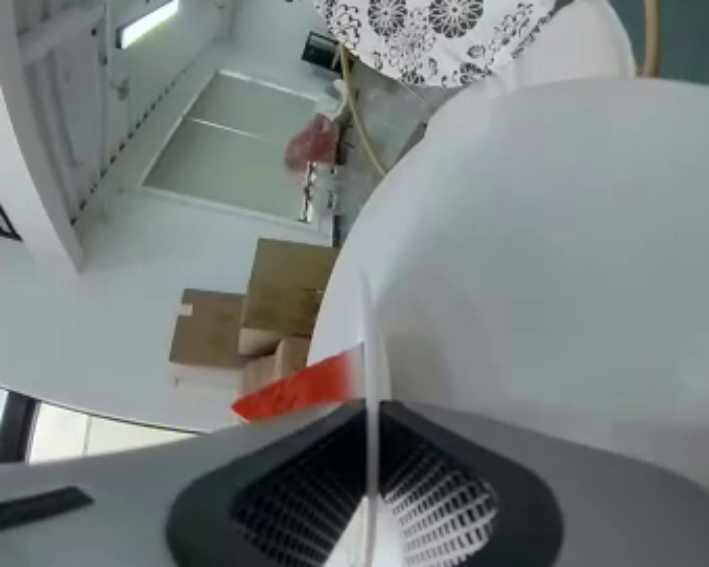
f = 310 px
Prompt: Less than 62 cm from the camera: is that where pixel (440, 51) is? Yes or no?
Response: Yes.

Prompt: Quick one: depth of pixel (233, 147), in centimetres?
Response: Approx. 371.4 cm.

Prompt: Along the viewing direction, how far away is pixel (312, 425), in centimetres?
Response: Approx. 9.3 cm.

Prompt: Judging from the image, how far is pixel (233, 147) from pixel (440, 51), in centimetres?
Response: Approx. 394.2 cm.

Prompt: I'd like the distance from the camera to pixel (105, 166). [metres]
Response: Approx. 2.735 m.

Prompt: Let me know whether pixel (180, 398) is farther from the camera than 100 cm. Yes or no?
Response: Yes.

